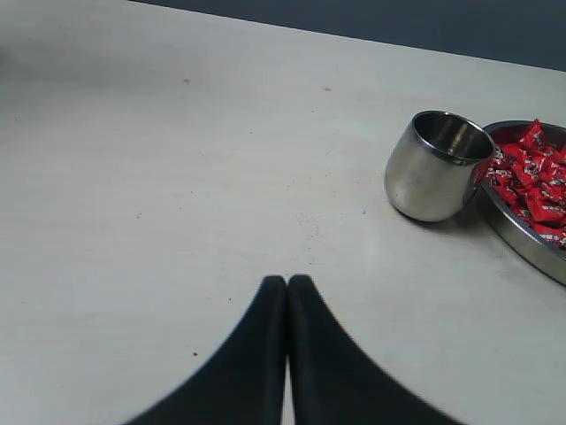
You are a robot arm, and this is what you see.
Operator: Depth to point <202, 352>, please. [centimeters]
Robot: About 26.6 cm
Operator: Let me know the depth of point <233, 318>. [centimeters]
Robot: About 28.8 cm
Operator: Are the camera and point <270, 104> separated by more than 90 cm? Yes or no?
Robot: No
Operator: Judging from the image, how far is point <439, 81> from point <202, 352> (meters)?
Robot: About 0.546 m
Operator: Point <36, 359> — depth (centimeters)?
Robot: About 24.2 cm
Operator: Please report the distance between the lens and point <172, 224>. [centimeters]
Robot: About 34.1 cm
